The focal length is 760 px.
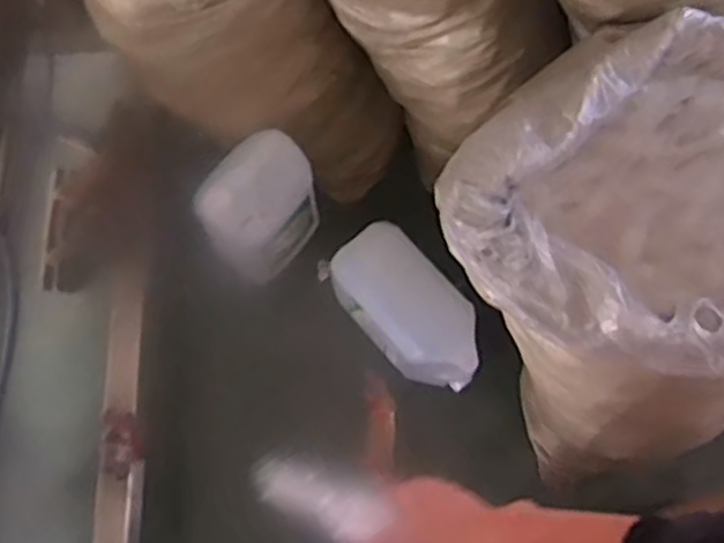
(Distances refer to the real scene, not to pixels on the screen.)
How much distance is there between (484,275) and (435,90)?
1.430 feet

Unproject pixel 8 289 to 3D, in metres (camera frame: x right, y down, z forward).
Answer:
(-0.732, 0.037, 1.572)

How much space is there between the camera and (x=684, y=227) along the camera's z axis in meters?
1.246

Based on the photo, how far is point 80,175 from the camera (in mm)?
1558

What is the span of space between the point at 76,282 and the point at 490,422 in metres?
0.944

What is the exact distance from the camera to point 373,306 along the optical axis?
59.03 inches

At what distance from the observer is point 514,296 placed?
104.6cm

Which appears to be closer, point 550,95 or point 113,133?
point 550,95

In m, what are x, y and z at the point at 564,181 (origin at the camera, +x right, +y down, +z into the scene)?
(0.330, -0.146, 1.241)

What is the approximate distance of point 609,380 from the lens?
3.839 feet

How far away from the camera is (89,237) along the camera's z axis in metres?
1.614

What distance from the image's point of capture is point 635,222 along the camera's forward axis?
1276 millimetres

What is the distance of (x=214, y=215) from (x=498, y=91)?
54.6 cm

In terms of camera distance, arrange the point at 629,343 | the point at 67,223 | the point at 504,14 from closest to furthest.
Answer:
the point at 629,343, the point at 504,14, the point at 67,223

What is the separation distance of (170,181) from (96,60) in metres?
0.336

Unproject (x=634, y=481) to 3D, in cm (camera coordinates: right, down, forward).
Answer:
(46.9, 36.1, 130.9)

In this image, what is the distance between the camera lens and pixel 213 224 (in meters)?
1.347

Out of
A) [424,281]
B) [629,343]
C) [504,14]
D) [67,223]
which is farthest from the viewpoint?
[67,223]

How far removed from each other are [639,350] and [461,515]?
43.4 cm

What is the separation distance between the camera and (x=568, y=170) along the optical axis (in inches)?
48.74

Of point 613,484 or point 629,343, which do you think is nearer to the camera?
point 629,343

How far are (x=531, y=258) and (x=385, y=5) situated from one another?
19.79 inches

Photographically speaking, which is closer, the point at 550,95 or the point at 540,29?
the point at 550,95
